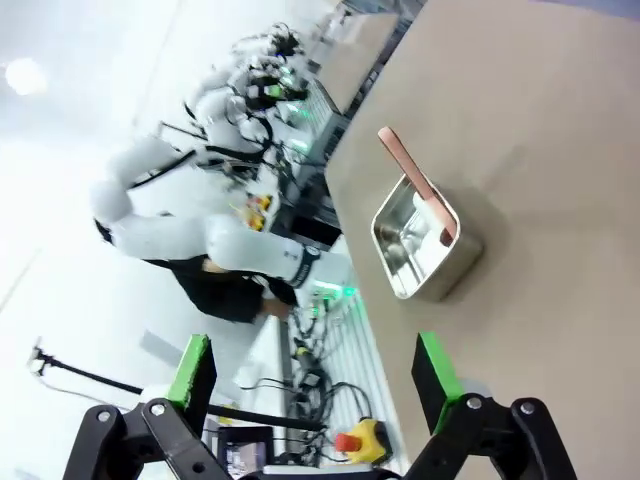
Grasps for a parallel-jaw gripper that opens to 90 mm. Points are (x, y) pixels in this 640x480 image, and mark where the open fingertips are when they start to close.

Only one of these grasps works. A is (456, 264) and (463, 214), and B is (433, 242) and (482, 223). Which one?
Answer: B

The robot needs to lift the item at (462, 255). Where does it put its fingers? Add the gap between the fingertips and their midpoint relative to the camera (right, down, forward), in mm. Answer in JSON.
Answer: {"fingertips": [[433, 243], [479, 216]], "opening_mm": 79, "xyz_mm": [164, -20, 424]}

